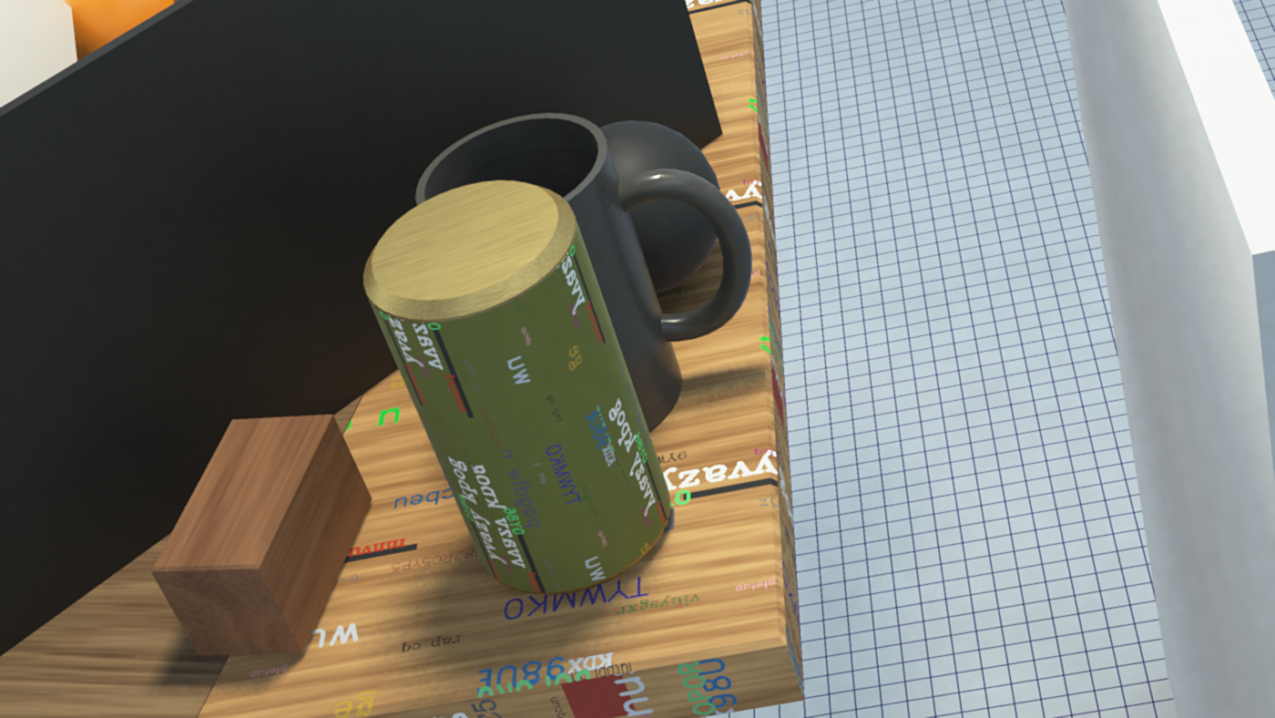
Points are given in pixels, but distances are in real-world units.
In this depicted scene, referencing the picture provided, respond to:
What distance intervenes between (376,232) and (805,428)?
0.96m

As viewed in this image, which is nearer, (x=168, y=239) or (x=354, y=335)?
(x=168, y=239)

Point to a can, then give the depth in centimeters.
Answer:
(520, 384), 60.6 centimeters

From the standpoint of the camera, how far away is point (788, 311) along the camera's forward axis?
181.2 centimetres

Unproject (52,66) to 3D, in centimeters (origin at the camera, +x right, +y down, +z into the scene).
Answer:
(-20.7, -10.4, 73.2)

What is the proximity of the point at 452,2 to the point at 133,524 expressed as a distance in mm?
217

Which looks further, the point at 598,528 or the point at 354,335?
the point at 354,335

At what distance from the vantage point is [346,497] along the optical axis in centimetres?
70.6

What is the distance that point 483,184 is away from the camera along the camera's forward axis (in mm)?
633

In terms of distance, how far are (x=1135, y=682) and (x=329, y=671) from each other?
0.86 m

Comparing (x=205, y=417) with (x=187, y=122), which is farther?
(x=205, y=417)

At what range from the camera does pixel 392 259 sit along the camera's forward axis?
614 mm

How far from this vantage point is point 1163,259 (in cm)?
78.0

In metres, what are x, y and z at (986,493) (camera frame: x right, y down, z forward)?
(0.266, 0.102, 1.572)

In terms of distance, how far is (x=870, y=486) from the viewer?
1.61 m

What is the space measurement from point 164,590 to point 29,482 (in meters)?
0.07

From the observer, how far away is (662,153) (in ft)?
2.43

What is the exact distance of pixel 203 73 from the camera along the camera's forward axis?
686 millimetres
